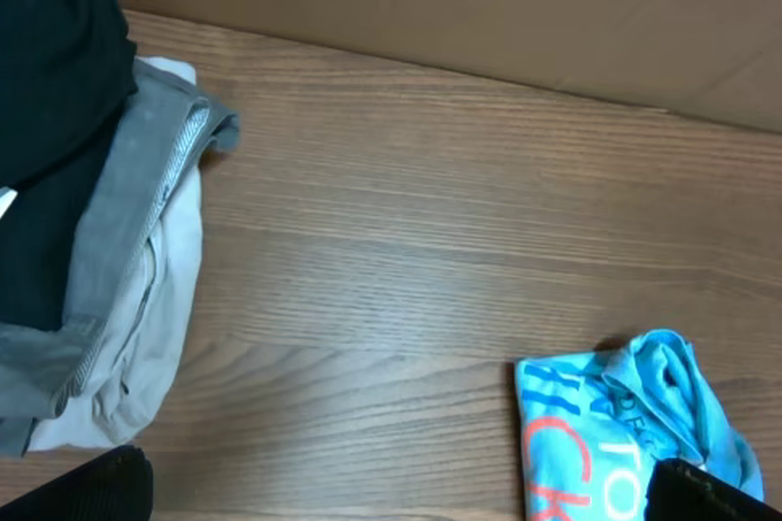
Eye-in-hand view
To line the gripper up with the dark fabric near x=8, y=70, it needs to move 19.3 cm left.
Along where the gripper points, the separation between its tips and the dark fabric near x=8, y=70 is 20.3 cm.
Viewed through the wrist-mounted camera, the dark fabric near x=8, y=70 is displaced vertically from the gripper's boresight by 5.8 cm up.
